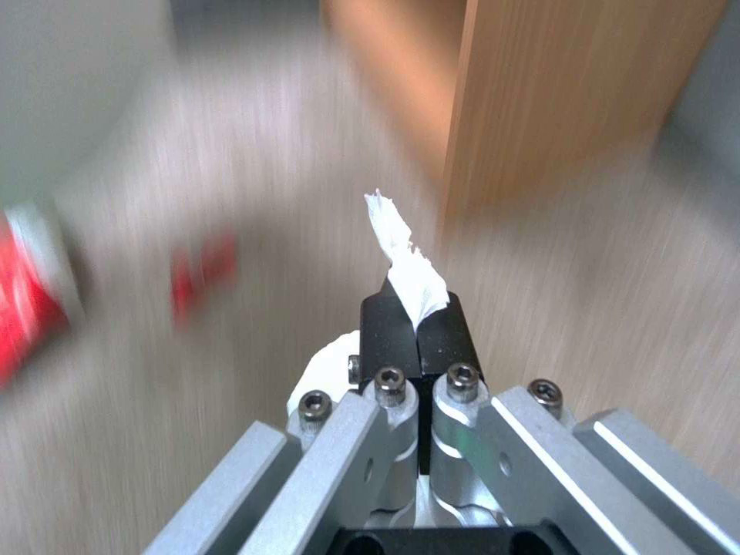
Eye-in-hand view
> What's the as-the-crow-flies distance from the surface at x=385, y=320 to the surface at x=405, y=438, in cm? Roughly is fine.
Around 3 cm, point to point.
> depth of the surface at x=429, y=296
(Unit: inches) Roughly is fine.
5 in, roughly.
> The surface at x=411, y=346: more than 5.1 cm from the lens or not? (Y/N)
Y.
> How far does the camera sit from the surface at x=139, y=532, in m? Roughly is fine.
About 0.21 m from the camera.
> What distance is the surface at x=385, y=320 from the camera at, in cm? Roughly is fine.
Close to 12 cm.
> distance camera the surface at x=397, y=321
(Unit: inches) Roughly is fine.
It's 5 in away.
